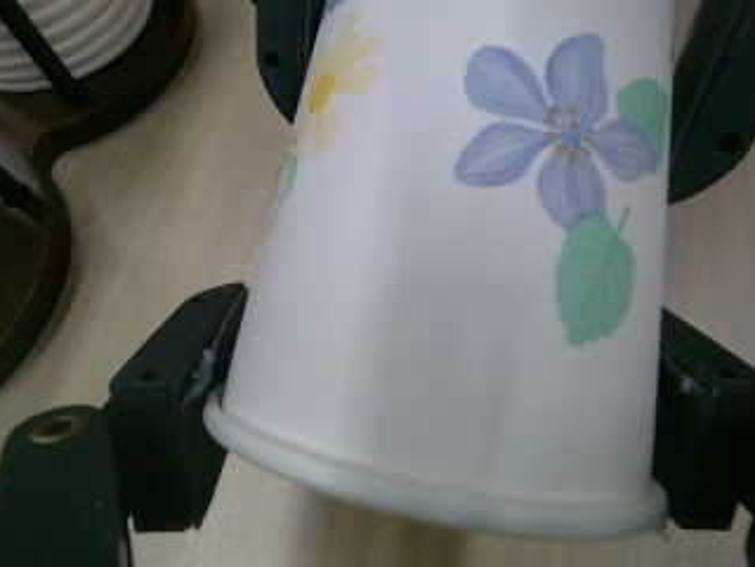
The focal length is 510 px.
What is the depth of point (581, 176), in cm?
5.1
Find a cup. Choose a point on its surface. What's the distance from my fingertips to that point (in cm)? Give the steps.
Where the fingertips would meet: pixel (407, 317), depth ≈ 11.4 cm
Cup: pixel (430, 270), depth ≈ 4.9 cm
Forward = object depth - fingertip depth = 4.9 - 11.4 = -6.5 cm
Right of the fingertips ≈ -0.3 cm
Down from the fingertips ≈ -0.9 cm
Total distance = √(forward² + right² + down²) = √((-6.5)² + (-0.3)² + (-0.9)²) = 6.6 cm
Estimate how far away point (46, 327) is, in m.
0.148
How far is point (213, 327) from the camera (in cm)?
7.4
